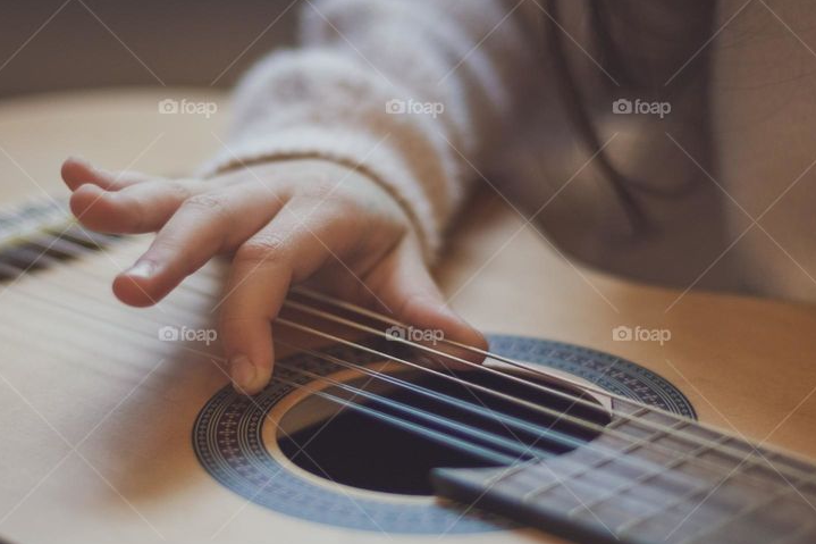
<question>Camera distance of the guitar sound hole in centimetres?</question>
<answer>About 39.5 cm</answer>
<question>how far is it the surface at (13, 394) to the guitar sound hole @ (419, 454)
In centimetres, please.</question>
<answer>About 10.3 cm</answer>
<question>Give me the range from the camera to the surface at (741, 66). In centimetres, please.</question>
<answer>About 41.0 cm</answer>
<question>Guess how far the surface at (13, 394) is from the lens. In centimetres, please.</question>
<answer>About 37.0 cm</answer>
